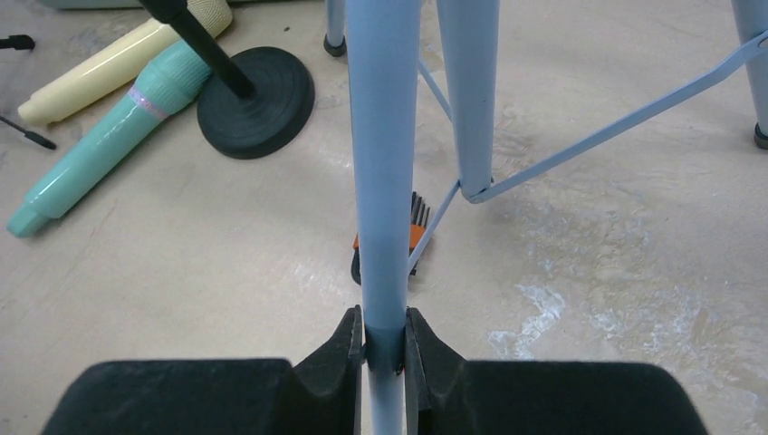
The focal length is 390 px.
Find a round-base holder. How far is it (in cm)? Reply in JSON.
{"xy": [249, 126], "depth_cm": 33.2}
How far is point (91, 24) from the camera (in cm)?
44.8
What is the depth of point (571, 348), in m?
0.244
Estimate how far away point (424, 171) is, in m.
0.303
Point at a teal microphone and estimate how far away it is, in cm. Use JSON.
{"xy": [168, 82], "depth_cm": 34.2}
